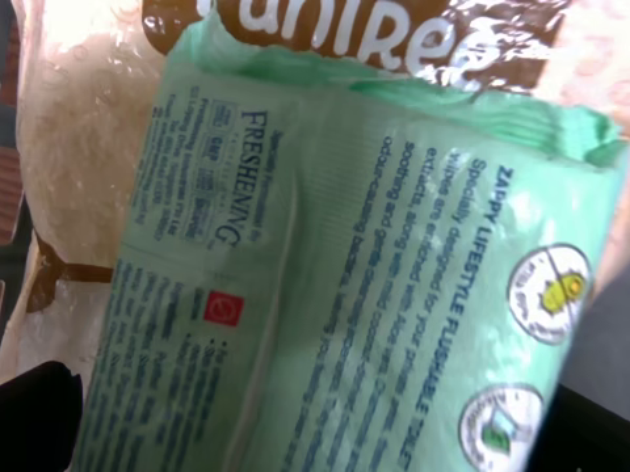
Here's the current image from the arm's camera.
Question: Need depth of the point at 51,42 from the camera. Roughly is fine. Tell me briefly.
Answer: In this image, the depth of the point at 51,42 is roughly 8 cm.

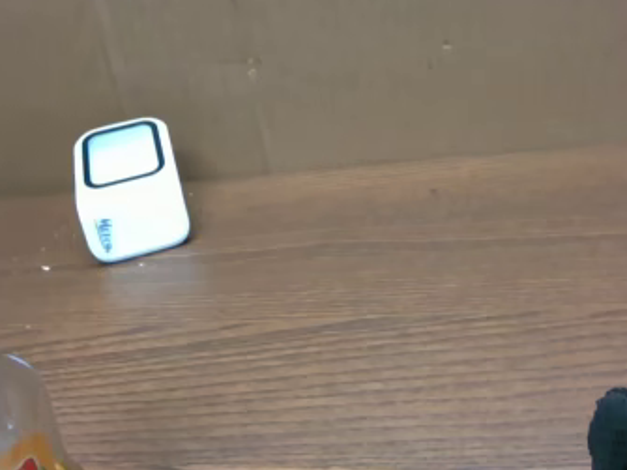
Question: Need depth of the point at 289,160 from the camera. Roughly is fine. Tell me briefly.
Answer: In this image, the depth of the point at 289,160 is roughly 65 cm.

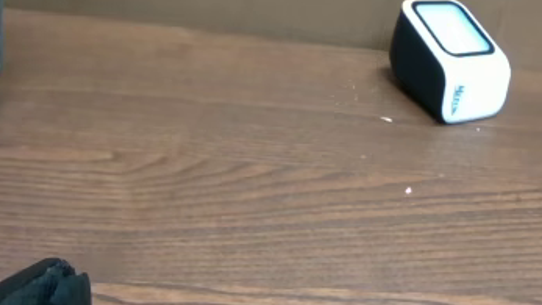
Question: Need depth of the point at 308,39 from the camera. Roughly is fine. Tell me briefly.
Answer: In this image, the depth of the point at 308,39 is roughly 62 cm.

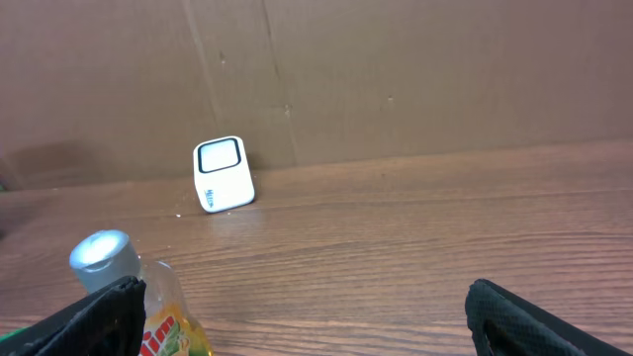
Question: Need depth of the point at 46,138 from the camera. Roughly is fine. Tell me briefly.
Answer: In this image, the depth of the point at 46,138 is roughly 74 cm.

